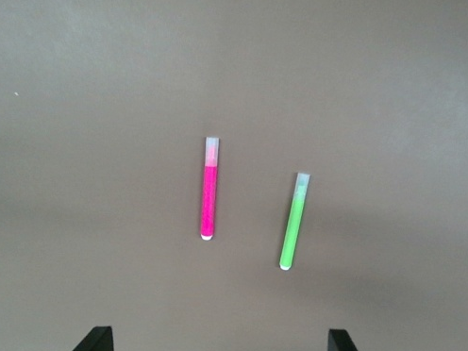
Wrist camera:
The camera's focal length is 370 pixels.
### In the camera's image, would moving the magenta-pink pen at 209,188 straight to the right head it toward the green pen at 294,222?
yes

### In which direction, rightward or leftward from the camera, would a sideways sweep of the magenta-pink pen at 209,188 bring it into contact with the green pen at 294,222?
rightward

